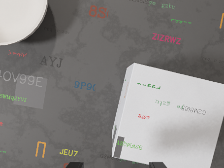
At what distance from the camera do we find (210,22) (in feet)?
0.885

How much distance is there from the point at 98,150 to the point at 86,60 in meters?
0.127

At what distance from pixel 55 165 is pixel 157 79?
0.196 m

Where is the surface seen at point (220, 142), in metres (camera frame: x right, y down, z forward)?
(0.158, 0.085, 0.275)

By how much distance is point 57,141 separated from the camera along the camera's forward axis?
0.905ft

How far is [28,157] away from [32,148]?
0.015m

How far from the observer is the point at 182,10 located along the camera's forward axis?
27.0 centimetres

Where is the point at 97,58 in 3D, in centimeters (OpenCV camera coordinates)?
(-2.0, -3.6, 27.2)

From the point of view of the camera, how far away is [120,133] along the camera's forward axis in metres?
0.182

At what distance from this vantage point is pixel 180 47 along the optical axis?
0.890ft

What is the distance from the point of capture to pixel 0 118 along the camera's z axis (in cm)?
27.5

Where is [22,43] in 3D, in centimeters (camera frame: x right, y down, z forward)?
(-12.1, -5.5, 27.2)

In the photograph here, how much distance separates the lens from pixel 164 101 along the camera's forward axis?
0.592 ft

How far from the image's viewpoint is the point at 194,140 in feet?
0.596

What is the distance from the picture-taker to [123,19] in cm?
27.0
